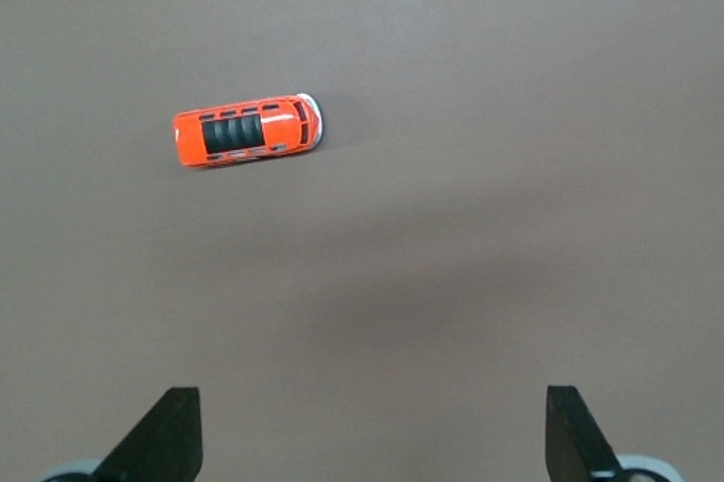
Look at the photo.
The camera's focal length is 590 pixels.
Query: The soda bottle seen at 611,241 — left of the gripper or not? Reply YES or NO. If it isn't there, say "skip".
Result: skip
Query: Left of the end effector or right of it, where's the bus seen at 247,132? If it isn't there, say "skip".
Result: Left.
